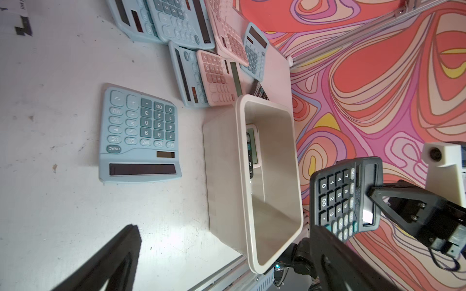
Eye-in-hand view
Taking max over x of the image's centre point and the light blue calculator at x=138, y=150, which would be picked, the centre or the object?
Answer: The centre.
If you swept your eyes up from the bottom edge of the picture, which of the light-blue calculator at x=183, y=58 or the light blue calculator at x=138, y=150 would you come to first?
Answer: The light blue calculator.
